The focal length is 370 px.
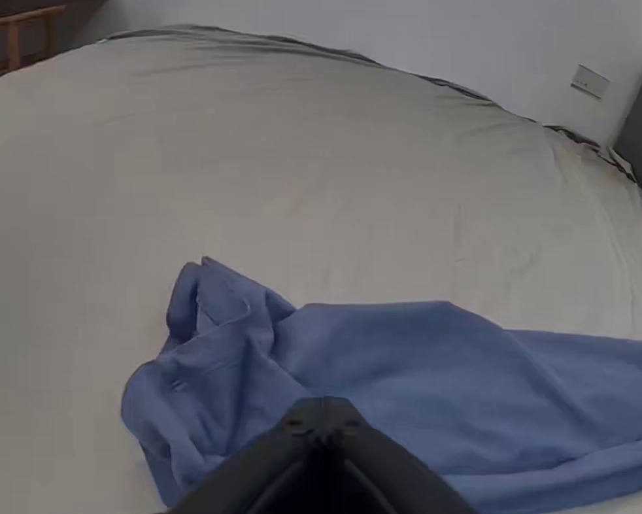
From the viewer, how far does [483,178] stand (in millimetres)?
598

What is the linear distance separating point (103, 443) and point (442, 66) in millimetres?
1469

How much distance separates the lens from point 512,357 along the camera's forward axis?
248 millimetres

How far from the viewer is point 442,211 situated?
0.47m

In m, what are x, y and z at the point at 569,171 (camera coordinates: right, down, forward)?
(0.657, -0.219, 0.822)

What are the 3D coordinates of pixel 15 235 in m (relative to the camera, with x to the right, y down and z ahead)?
(-0.284, -0.016, 0.269)

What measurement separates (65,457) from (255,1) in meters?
1.45

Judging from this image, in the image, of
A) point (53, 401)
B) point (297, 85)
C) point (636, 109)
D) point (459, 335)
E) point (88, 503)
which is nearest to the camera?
point (88, 503)

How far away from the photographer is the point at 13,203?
29.7 cm

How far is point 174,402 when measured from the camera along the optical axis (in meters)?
0.17

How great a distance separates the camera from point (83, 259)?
10.74 inches

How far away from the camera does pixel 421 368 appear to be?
235 mm

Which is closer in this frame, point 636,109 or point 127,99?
point 127,99

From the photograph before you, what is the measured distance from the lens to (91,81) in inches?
23.11

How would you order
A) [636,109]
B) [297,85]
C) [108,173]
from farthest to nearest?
[636,109] → [297,85] → [108,173]

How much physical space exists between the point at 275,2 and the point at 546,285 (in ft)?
4.28

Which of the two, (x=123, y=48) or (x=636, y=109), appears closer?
(x=123, y=48)

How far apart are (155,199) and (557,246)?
1.762 feet

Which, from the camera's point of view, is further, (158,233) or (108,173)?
(108,173)

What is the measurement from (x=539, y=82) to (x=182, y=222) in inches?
58.35

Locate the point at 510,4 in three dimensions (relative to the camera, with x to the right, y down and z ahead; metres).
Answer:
(0.698, -0.923, 1.039)

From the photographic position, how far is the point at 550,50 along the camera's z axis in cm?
111.5

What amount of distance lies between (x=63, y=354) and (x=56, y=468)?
81 millimetres
